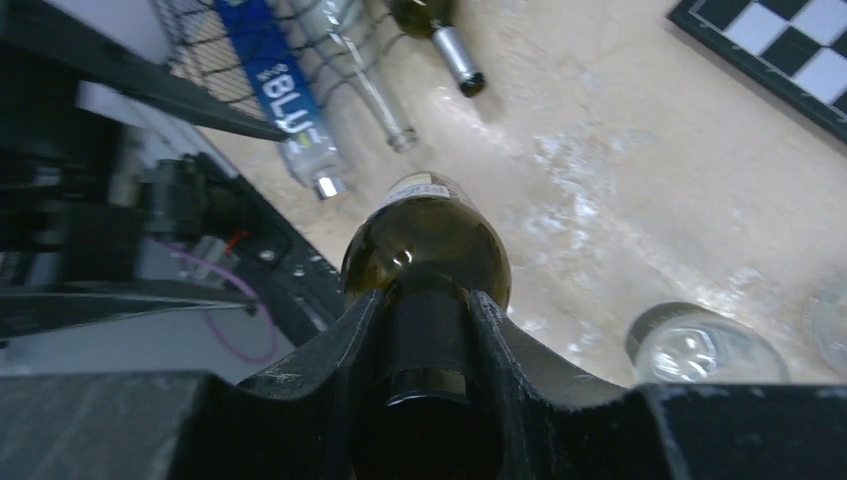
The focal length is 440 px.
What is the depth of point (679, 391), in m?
0.042
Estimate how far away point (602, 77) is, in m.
0.448
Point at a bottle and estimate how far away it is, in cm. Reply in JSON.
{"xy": [427, 22], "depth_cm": 44.3}
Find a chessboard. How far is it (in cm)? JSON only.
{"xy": [780, 37], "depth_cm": 38.3}
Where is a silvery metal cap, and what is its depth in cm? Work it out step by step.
Location: (448, 44)
Opposite edges: (440, 29), (478, 93)
Size in pixels = sqrt((478 - 440)^2 + (93 - 29)^2) = 74 px
True size ≈ 7.5 cm
Depth = focal length * true size / size in pixels = 440 * 7.5 / 74 = 44.6 cm
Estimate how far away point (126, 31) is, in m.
0.609
